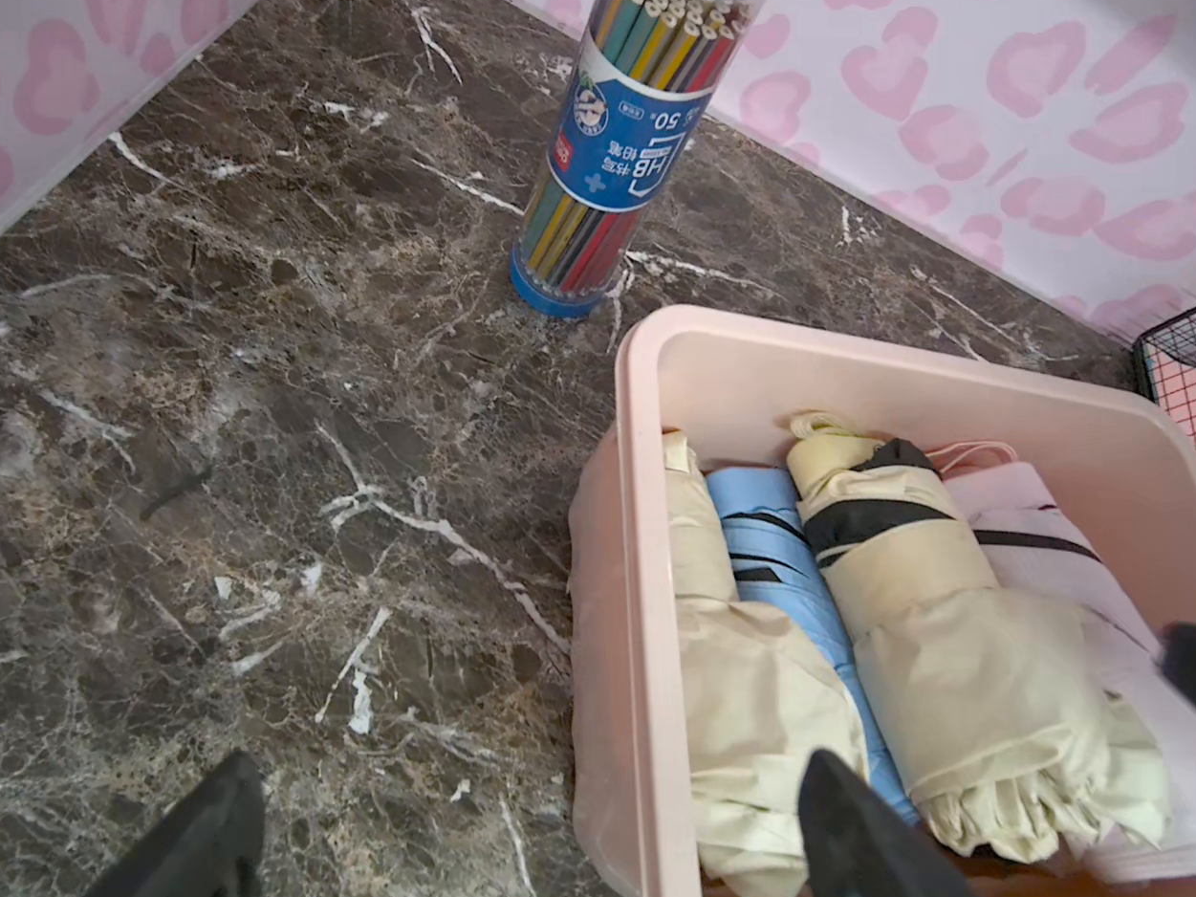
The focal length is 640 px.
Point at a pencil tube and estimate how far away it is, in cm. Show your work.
Position in the image: (627, 126)
Edge pixels: (567, 84), (694, 131)
Size in pixels = √((694 - 567)² + (131 - 84)²) = 135 px
True size ≈ 6.3 cm
Distance from the camera = focal length × true size / size in pixels = 640 × 6.3 / 135 = 29.9 cm
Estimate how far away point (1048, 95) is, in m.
0.485
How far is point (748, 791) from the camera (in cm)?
21.0
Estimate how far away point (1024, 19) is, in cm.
45.7
